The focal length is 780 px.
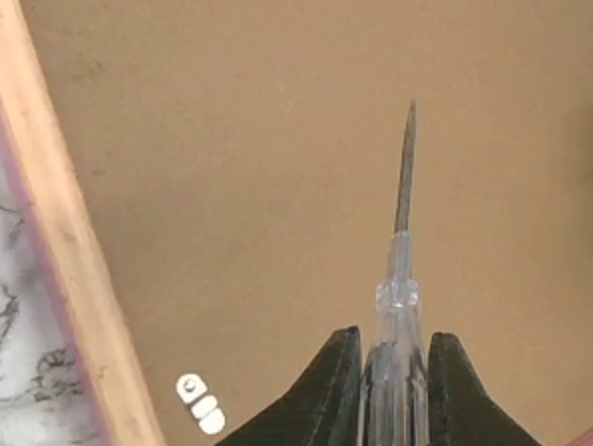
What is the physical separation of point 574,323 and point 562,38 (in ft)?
0.47

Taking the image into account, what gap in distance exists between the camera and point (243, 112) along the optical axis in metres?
0.29

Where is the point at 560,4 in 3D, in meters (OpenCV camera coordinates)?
(0.130, -0.108, 0.373)

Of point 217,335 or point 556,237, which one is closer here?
point 217,335

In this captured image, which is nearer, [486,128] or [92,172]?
[92,172]

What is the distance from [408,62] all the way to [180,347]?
5.87 inches

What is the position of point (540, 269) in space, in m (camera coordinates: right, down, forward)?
(0.117, 0.023, 0.363)

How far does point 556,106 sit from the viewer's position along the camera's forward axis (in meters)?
0.37

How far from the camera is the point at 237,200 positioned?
11.47 inches

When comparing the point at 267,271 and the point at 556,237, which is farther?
the point at 556,237

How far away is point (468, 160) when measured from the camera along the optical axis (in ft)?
1.13

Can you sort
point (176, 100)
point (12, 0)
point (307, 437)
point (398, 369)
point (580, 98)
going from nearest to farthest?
point (307, 437)
point (398, 369)
point (12, 0)
point (176, 100)
point (580, 98)

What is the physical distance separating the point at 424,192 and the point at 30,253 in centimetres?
15.5

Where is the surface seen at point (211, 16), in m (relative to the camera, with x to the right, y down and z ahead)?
(-0.029, -0.073, 0.288)

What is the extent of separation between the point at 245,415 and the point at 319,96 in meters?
0.12

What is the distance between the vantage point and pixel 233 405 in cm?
28.8

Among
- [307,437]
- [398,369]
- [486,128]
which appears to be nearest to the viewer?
[307,437]

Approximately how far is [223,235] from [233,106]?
1.85 inches

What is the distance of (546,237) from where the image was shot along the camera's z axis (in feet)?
1.20

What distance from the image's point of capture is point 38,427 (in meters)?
0.27

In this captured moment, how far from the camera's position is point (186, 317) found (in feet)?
0.92

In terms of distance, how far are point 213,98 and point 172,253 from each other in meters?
0.06

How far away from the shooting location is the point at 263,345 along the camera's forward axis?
29.4 centimetres
